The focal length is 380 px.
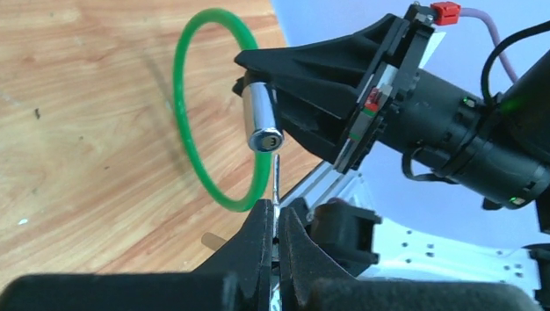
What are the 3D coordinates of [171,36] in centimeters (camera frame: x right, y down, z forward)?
(-12.5, -14.3, 46.2)

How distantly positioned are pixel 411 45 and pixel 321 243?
247 mm

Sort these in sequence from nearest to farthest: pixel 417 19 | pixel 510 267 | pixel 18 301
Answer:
1. pixel 18 301
2. pixel 417 19
3. pixel 510 267

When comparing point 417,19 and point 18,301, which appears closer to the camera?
point 18,301

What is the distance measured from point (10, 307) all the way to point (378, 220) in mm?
427

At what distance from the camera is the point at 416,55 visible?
0.770ft

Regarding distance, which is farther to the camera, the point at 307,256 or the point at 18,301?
the point at 307,256

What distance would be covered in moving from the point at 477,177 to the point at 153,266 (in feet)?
1.006

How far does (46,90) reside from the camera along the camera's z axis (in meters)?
0.338

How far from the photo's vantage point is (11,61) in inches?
12.68

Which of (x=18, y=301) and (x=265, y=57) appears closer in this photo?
(x=18, y=301)

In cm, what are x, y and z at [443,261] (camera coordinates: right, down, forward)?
(18.7, 11.8, 41.5)

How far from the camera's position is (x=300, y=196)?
23.34 inches

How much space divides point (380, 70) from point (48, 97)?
28.7 cm

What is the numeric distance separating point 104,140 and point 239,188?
0.604 feet

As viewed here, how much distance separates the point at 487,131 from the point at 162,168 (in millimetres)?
314

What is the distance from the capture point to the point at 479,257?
1.388 ft

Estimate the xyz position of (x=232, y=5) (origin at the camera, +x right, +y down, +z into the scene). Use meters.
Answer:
(-0.063, -0.220, 0.563)

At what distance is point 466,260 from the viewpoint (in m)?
0.419

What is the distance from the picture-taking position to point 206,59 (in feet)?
1.639

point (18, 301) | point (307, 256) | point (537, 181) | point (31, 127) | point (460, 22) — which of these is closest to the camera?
point (18, 301)

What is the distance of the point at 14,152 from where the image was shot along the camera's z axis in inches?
12.17

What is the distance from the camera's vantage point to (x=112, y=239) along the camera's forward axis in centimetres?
35.6
